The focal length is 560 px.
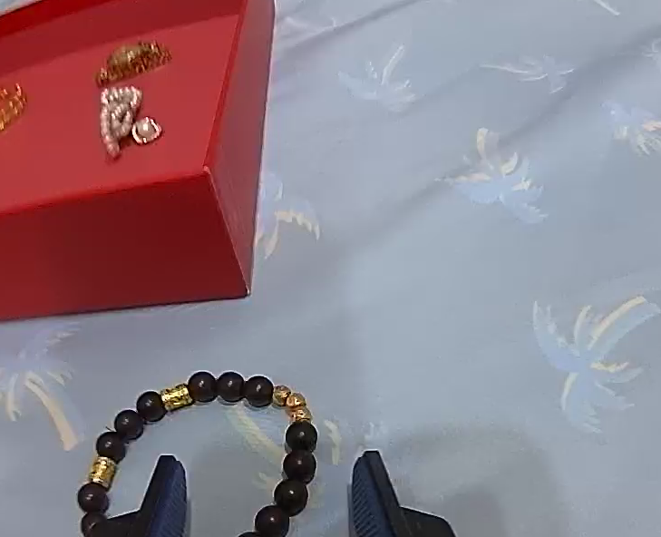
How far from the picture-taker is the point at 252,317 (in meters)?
0.169

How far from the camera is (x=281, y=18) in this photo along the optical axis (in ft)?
1.041

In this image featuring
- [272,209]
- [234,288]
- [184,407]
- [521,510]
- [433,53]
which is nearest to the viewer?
[521,510]

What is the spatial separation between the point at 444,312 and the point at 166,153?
5.60 inches

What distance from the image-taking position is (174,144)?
0.240 meters

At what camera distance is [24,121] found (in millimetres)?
287

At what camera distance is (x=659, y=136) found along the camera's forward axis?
0.715ft

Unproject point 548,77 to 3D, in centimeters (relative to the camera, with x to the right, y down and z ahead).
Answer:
(11.0, -9.7, 25.6)

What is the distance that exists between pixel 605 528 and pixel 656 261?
96 millimetres

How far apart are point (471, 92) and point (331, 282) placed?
130 millimetres

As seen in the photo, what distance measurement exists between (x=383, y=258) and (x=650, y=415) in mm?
94

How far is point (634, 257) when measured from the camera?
17.2cm

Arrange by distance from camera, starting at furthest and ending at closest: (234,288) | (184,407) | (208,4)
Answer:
(208,4), (234,288), (184,407)

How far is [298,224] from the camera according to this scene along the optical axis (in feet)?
0.640

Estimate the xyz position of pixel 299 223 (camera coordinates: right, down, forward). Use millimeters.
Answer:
(-11, -16, 195)

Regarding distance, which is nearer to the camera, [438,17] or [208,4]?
[438,17]

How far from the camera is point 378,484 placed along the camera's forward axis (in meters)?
0.103

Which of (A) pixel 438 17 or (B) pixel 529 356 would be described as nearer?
(B) pixel 529 356

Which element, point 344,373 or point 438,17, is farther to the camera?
point 438,17

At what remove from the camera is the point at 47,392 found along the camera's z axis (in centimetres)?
15.7

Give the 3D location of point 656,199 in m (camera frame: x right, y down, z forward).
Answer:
(0.126, -0.030, 0.190)

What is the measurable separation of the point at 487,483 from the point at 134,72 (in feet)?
0.916

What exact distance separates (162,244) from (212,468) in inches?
2.52
